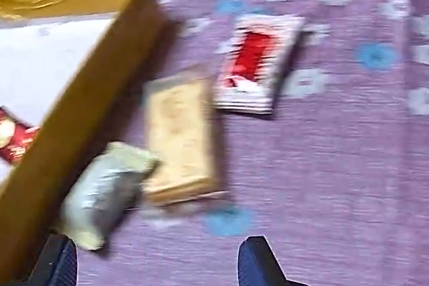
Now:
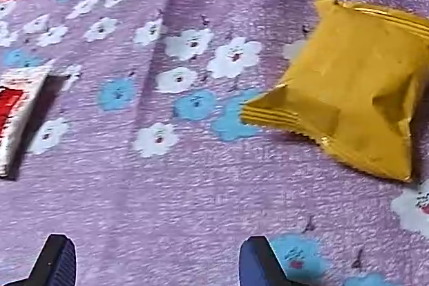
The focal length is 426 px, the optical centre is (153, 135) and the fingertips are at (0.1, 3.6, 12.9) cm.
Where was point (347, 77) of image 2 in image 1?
out of view
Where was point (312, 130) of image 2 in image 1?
out of view
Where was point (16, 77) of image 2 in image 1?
[259, 22]
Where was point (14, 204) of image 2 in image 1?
[278, 144]
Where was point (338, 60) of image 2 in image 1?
out of view
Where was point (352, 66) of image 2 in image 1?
out of view
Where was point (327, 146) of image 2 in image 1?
out of view
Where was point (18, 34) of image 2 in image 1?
out of view
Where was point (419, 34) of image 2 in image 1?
out of view
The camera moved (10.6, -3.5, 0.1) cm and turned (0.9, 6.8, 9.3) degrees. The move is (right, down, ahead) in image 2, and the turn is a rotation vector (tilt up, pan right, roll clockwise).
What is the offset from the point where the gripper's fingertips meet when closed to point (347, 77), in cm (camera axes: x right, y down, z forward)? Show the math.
Same point in image 1: out of view, so can't triangulate
Estimated depth ≈ 13.4 cm
Right of the camera ≈ 6.6 cm
Down from the camera ≈ -2.0 cm
Offset = (right, down, depth) − fingertips = (6.6, -2.0, 13.4) − (0.1, 3.6, 12.9) = (6.5, -5.6, 0.5) cm
Would the fingertips close on that exact spot? no
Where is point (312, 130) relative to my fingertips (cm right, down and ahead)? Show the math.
Same point in image 1: out of view, so can't triangulate
Estimated depth ≈ 14.5 cm
Right of the camera ≈ 5.7 cm
Down from the camera ≈ -0.2 cm
Offset = (right, down, depth) − fingertips = (5.7, -0.2, 14.5) − (0.1, 3.6, 12.9) = (5.6, -3.8, 1.6) cm
Would the fingertips close on that exact spot? no
